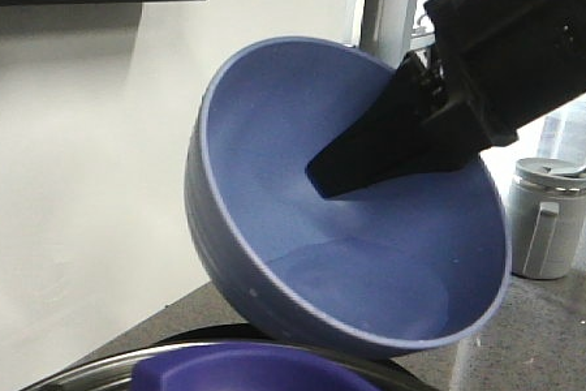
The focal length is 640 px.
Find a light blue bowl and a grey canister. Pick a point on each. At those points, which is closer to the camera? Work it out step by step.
Light blue bowl: at (388, 270), depth ≈ 31.0 cm
Grey canister: at (547, 205), depth ≈ 70.7 cm
Compare the depths: 31.0 < 70.7
Closer to the camera: light blue bowl
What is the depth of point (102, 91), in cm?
49.7
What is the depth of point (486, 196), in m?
0.306
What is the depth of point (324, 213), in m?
0.327
